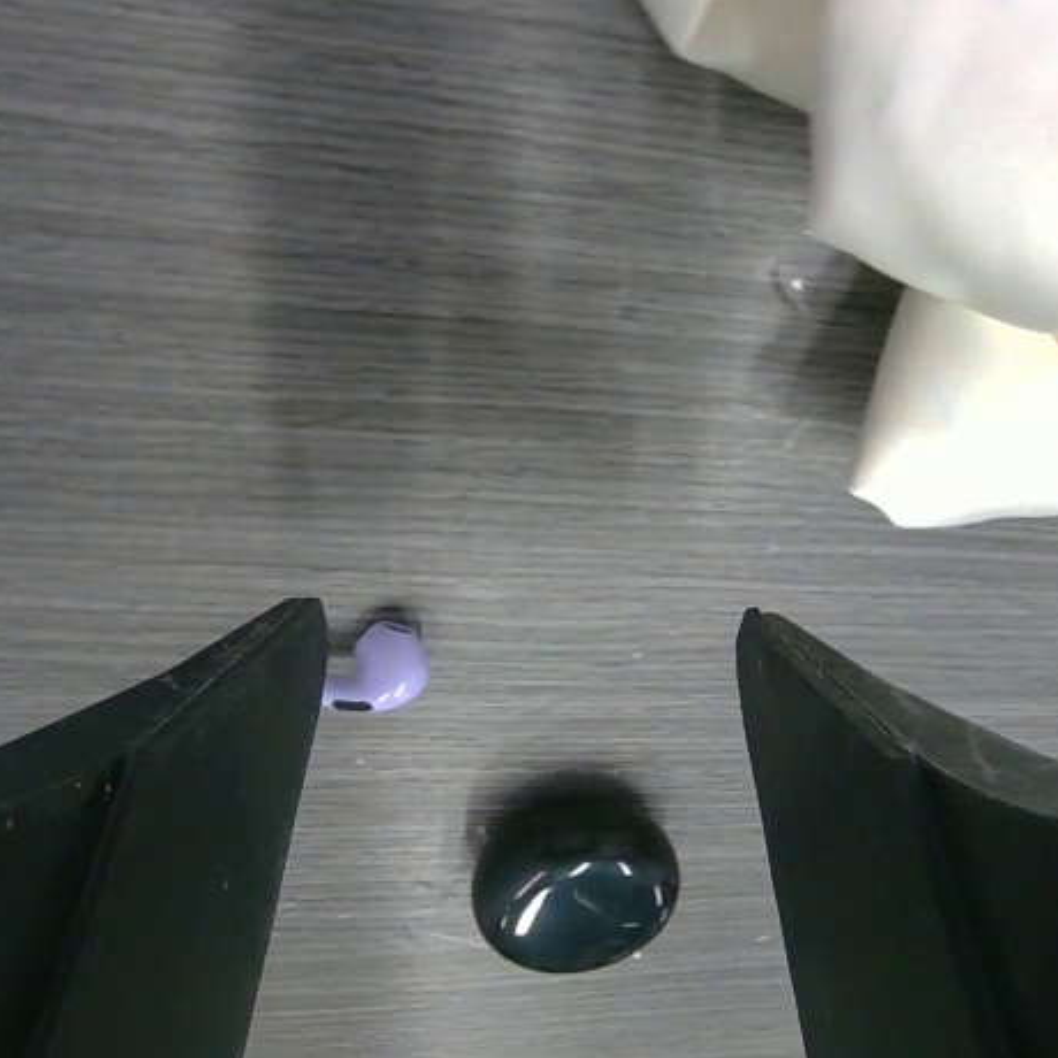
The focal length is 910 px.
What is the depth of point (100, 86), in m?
0.126
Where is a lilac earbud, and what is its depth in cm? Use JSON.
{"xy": [389, 656], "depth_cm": 17.3}
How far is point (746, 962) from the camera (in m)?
0.259
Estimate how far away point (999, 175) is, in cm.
10.5
